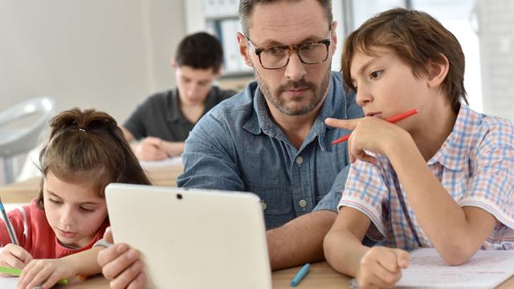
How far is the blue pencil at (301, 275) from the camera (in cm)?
132.9
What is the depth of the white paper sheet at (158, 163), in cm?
270.6
